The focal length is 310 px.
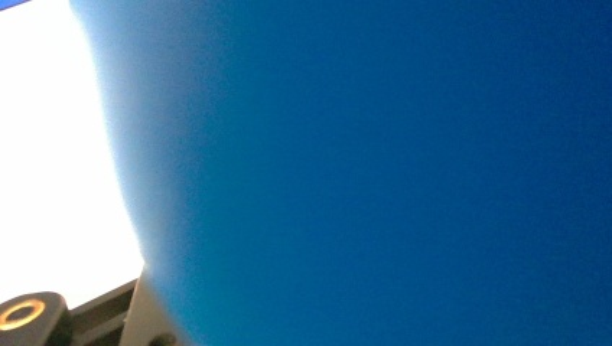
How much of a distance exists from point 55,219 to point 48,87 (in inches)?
5.06

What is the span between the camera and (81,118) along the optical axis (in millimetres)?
220

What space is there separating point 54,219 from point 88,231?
0.92 inches

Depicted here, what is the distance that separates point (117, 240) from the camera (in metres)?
0.167

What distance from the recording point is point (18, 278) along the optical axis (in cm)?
15.5

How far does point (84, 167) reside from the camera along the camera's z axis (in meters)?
0.195

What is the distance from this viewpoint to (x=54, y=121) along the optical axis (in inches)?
8.60

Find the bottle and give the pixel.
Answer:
(376,173)

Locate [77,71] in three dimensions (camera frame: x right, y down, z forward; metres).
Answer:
(-0.185, -0.082, 0.252)

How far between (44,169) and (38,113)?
0.058m

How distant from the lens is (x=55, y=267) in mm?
158

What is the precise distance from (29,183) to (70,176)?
22mm

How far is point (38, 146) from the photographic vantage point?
0.674 ft

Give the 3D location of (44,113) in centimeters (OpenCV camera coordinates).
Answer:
(-18.8, -4.3, 22.3)

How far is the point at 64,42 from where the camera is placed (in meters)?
0.276
